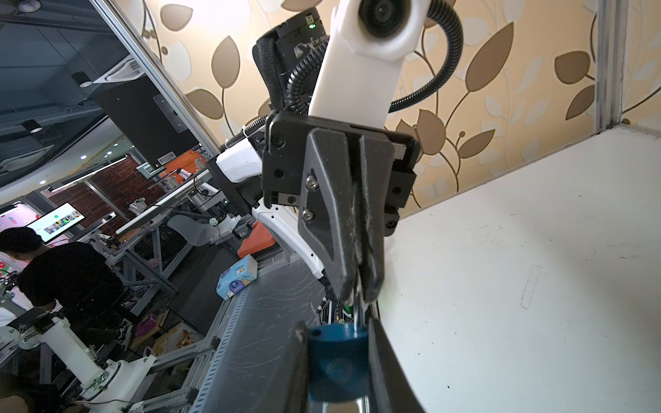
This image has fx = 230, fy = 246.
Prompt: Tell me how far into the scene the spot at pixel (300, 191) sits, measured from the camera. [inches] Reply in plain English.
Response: From where the picture was taken, the spot at pixel (300, 191) is about 6.5 in away.

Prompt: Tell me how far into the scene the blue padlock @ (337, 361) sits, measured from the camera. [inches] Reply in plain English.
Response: From where the picture was taken, the blue padlock @ (337, 361) is about 2.9 in away.

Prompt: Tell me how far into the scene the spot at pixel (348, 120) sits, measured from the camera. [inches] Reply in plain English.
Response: From where the picture was taken, the spot at pixel (348, 120) is about 5.8 in away.

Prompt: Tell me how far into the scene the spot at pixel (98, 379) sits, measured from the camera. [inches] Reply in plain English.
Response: From where the picture was taken, the spot at pixel (98, 379) is about 25.7 in away.

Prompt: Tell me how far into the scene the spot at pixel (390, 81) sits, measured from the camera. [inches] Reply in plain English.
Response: From where the picture was taken, the spot at pixel (390, 81) is about 5.3 in away.

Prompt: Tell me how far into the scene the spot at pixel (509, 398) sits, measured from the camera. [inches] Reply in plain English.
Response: From where the picture was taken, the spot at pixel (509, 398) is about 12.8 in away.

